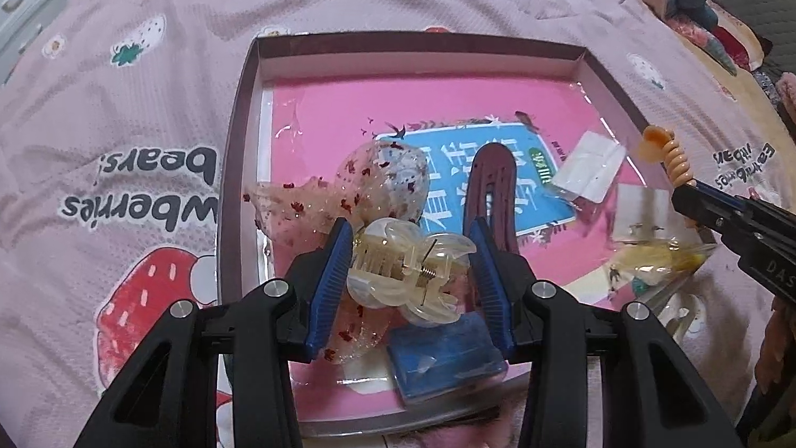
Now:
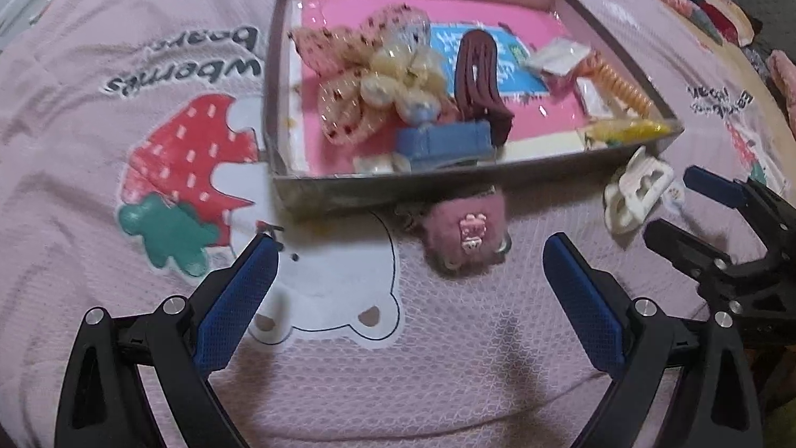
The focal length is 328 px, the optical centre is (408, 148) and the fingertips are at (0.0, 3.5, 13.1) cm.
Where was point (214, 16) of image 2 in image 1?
[168, 121]
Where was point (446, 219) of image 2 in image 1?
[446, 447]
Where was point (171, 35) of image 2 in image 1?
[122, 149]
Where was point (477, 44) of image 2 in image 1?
[492, 167]
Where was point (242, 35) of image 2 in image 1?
[198, 162]
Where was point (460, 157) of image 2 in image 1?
[466, 376]
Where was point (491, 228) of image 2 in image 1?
out of view
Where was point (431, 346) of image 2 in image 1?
out of view
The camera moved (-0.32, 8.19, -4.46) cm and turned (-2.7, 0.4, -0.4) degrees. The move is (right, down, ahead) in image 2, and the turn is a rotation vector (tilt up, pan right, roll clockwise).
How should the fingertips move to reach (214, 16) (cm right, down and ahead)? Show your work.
In image 1: (168, 121)
Lens distortion: too large to triangulate
Depth ≈ 21.8 cm
Right of the camera ≈ -15.9 cm
Down from the camera ≈ -10.8 cm
From the fingertips = (right, down, depth) − fingertips = (-15.9, -10.8, 21.8) − (0.0, 3.5, 13.1) = (-15.9, -14.3, 8.7) cm
Would closing now pinch that exact spot? no
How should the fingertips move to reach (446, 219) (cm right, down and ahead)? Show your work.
In image 1: (446, 447)
Lens distortion: too large to triangulate
Depth ≈ 13.6 cm
Right of the camera = (x − centre x) × depth ÷ focal length = (446 − 408) × 13.6 ÷ 328 = 1.6 cm
Down from the camera = (y − centre y) × depth ÷ focal length = (219 − 148) × 13.6 ÷ 328 = 2.9 cm
From the fingertips = (right, down, depth) − fingertips = (1.6, 2.9, 13.6) − (0.0, 3.5, 13.1) = (1.6, -0.6, 0.5) cm
Would closing now pinch that exact spot? maybe
